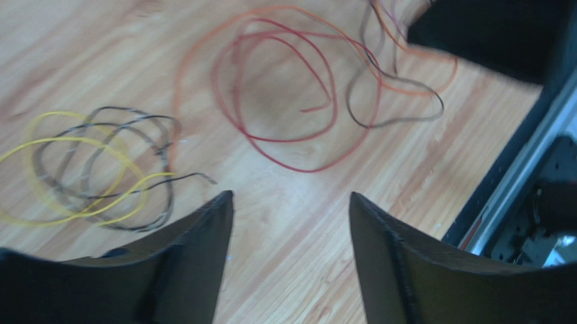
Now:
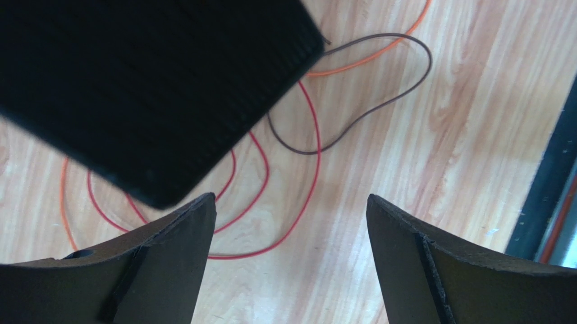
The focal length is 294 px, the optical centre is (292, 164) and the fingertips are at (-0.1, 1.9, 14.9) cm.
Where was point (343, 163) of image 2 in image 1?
[376, 141]
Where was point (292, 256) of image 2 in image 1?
[323, 184]
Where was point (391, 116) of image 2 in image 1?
[410, 129]
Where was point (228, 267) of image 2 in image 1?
[275, 171]
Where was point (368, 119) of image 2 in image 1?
[399, 125]
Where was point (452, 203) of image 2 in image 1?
[423, 197]
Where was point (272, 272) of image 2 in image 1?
[304, 189]
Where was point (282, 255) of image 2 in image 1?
[316, 180]
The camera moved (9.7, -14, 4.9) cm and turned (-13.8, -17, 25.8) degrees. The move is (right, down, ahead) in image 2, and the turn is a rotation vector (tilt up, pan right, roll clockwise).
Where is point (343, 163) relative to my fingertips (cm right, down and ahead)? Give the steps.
Same point in image 1: (376, 141)
Lens distortion: small
With the camera's turn undone = (376, 141) rotated by (13.8, 17, -25.8) degrees = (448, -5)
Parallax in y = -5 - 163 = -168 px
Pixels from centre = -5 - 164 = -169 px
Depth = (focal length × move down - pixels from centre × move ahead) / parallax = (294 × (-14) - (-169) × 4.9) / (-168) = (-4116 - (-828.1)) / (-168) = -3287.9 / (-168) = 19.6 cm
Right of the camera = (x - centre x) × depth / focal length = (343 - 292) × 19.6 / 294 = 3.4 cm
Down from the camera = (y - centre y) × depth / focal length = (163 - 164) × 19.6 / 294 = -0.1 cm
Offset = (right, down, depth) - fingertips = (3.4, -0.1, 19.6) - (-0.1, 1.9, 14.9) = (3.5, -2.0, 4.7) cm
Would the fingertips close on that exact spot? no
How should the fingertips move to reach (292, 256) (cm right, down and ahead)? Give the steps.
Same point in image 1: (323, 184)
Lens distortion: small
With the camera's turn undone = (323, 184) rotated by (13.8, 17, -25.8) degrees = (405, 75)
Parallax in y = 75 - 256 = -181 px
Pixels from centre = 75 - 164 = -89 px
Depth = (focal length × move down - pixels from centre × move ahead) / parallax = (294 × (-14) - (-89) × 4.9) / (-181) = (-4116 - (-436.1)) / (-181) = -3679.9 / (-181) = 20.3 cm
Right of the camera = (x - centre x) × depth / focal length = (292 - 292) × 20.3 / 294 = 0.0 cm
Down from the camera = (y - centre y) × depth / focal length = (256 - 164) × 20.3 / 294 = 6.4 cm
Offset = (right, down, depth) - fingertips = (0.0, 6.4, 20.3) - (-0.1, 1.9, 14.9) = (0.1, 4.5, 5.4) cm
Would the fingertips close on that exact spot? no
